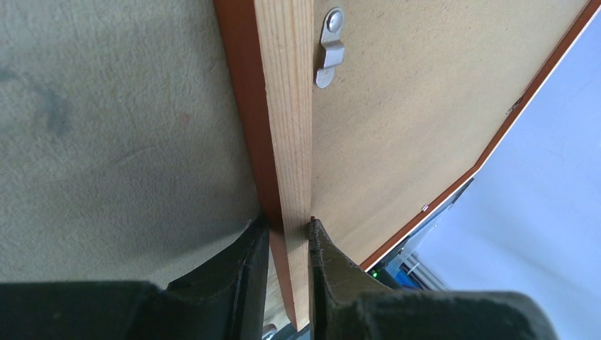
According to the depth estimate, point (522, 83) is twenty-nine centimetres from the camera.
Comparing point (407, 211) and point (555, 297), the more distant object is point (555, 297).
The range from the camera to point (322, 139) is twelve centimetres.
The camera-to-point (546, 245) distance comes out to fifty-three centimetres.
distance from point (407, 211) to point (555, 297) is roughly forty-six centimetres
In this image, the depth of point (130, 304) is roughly three centimetres.
